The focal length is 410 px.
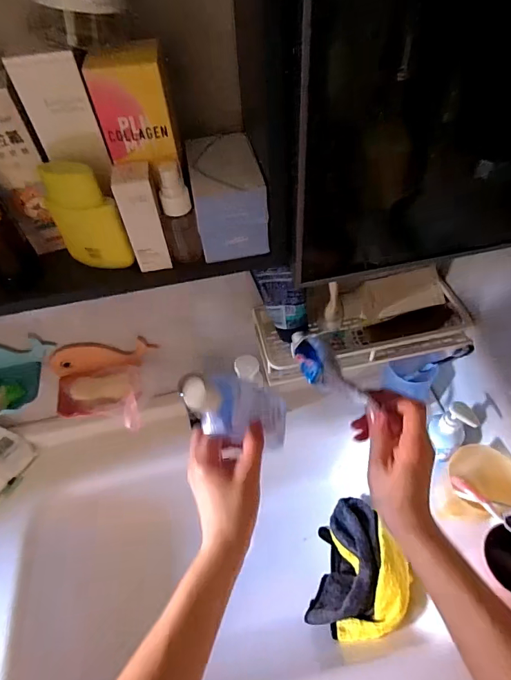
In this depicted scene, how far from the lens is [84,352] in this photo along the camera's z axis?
24.22 inches

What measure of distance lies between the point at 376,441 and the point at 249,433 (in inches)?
5.11

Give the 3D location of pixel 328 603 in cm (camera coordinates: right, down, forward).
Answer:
(11.1, 40.1, 62.4)

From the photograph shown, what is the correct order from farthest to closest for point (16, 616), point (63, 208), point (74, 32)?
point (16, 616) → point (63, 208) → point (74, 32)

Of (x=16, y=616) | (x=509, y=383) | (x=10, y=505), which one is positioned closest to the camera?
(x=509, y=383)

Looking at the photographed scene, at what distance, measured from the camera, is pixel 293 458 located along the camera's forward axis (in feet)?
2.51

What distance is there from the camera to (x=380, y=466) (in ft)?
1.33

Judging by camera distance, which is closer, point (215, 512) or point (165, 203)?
point (165, 203)

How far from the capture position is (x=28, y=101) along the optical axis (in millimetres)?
296

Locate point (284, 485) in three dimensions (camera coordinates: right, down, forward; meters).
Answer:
(0.053, 0.270, 0.763)

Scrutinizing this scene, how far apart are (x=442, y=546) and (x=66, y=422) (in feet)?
2.10

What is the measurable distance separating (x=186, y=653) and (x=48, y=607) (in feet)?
1.38

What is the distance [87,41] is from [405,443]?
422 mm

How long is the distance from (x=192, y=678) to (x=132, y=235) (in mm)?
374

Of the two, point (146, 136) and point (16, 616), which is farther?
point (16, 616)

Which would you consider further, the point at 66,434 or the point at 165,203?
the point at 66,434

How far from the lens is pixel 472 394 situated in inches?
24.19

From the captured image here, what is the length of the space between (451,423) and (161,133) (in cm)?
52.2

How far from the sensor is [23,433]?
2.327ft

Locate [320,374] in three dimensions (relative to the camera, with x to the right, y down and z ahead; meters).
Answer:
(0.079, 0.043, 0.502)

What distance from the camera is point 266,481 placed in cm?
77.1

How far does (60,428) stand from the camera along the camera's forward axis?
74.3 cm

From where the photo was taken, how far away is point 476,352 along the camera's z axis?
582 millimetres
